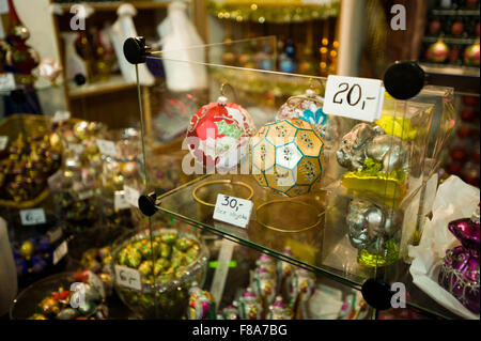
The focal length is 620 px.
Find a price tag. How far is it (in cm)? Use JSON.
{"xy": [354, 97], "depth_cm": 67.7}
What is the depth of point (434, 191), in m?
0.796
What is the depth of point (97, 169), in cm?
125.5
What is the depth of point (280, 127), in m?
0.796
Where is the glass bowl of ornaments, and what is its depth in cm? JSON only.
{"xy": [60, 299], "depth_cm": 101.5}
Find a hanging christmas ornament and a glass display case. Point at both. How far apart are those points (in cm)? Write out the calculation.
Hanging christmas ornament: pixel (220, 134), depth ≈ 83.8 cm
Glass display case: pixel (291, 165), depth ≈ 78.2 cm
Offset in the image plane ≈ 10.1 cm
Depth offset = 83.8 - 78.2 = 5.6 cm
Straight-line distance = sqrt(offset in the image plane^2 + depth offset^2) = sqrt(10.1^2 + 5.6^2) = 11.5 cm
